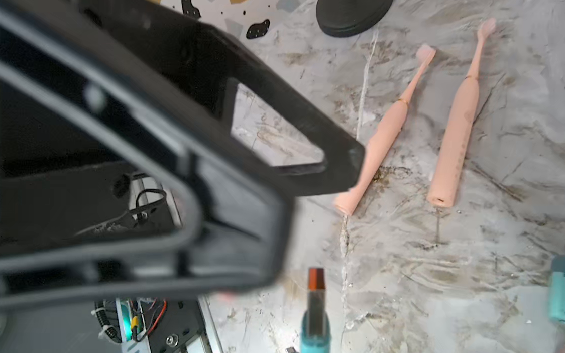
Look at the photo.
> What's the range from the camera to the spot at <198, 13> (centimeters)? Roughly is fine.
Around 59 centimeters.
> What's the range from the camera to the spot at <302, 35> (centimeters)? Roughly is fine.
Around 53 centimeters.
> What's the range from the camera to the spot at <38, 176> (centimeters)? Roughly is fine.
Around 9 centimeters.
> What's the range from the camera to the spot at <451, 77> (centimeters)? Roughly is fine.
Around 38 centimeters.
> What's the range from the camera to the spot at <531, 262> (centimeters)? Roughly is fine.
Around 26 centimeters.
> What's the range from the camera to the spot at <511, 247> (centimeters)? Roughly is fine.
Around 28 centimeters.
